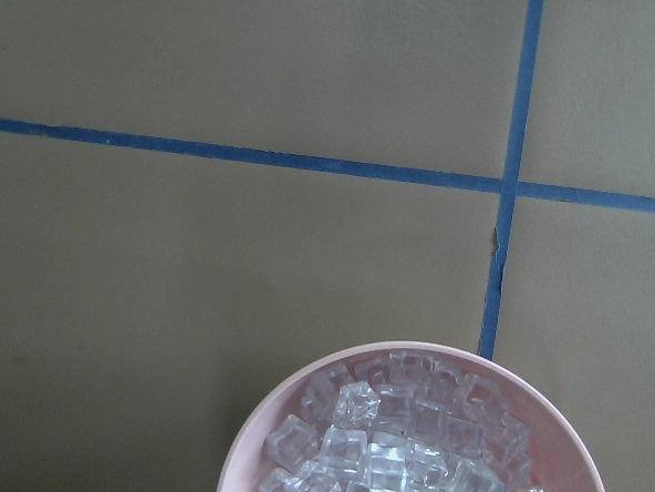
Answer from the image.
> Along the viewing direction, how far away is pixel (180,336)? A rough figure will do.
374 millimetres
> Pixel (197,4) farther than pixel (251,443) by? A rough figure will do.
78 millimetres
> how far between pixel (180,336) and pixel (148,61)
A rough figure will do.
203 millimetres
> 170 millimetres: is pixel (148,61) farther than that from the camera? Reply YES or NO.
YES
